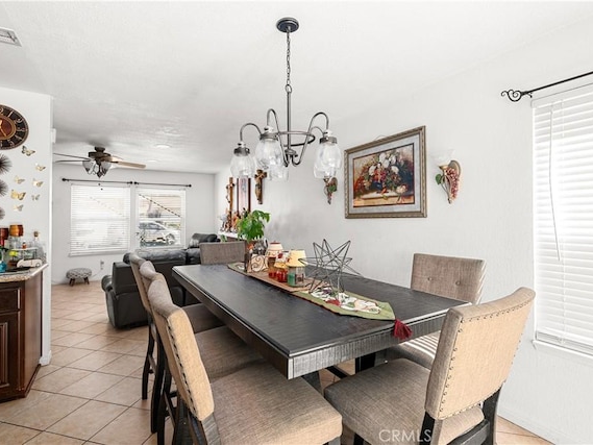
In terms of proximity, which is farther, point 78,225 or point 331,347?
point 78,225

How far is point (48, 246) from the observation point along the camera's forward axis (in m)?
2.69

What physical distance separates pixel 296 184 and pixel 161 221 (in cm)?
415

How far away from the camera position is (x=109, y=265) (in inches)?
253

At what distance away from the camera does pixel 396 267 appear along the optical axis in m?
2.72

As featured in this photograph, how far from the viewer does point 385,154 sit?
2.82 meters

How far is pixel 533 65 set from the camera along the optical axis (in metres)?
1.86

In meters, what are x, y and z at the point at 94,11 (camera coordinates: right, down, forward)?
(-1.03, -1.07, 1.57)

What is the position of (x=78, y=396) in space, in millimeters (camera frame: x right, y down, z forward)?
(-1558, 1244, 2204)

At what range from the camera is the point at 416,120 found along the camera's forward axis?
2569 mm

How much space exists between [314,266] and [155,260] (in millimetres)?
2029

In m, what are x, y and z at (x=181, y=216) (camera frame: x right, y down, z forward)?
(-2.67, -0.15, 7.18)

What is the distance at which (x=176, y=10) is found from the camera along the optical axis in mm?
1560

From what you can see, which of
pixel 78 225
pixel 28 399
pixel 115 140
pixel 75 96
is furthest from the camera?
pixel 78 225

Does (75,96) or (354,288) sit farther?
(75,96)

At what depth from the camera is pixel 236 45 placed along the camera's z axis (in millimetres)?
1874

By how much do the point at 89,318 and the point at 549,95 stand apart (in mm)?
5037

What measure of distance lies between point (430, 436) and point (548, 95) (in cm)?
193

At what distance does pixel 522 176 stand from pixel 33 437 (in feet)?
10.8

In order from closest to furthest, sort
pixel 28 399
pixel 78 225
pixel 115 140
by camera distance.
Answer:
pixel 28 399, pixel 115 140, pixel 78 225

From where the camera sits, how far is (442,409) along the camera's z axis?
95 centimetres

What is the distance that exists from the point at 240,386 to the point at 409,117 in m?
2.41

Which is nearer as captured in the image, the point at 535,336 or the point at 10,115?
the point at 535,336
